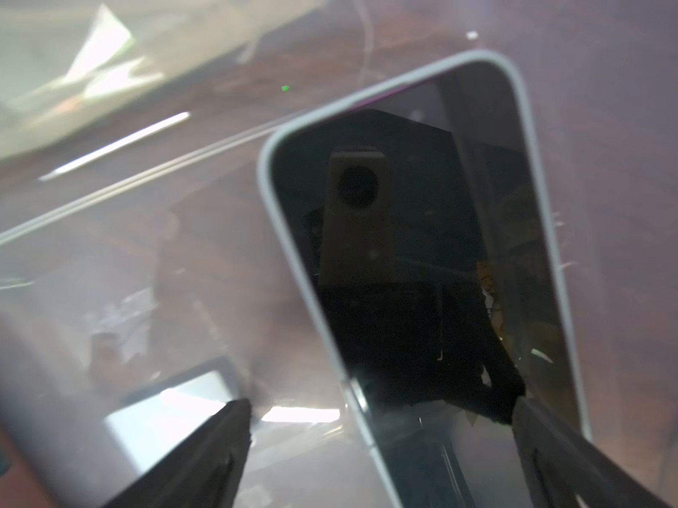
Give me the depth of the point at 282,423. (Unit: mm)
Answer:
104 millimetres
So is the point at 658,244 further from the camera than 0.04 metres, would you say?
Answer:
yes
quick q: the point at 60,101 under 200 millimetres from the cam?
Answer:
yes
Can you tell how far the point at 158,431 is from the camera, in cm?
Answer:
10.4 centimetres
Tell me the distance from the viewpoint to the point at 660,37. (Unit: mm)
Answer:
79 millimetres
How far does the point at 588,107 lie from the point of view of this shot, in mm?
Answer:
83 millimetres
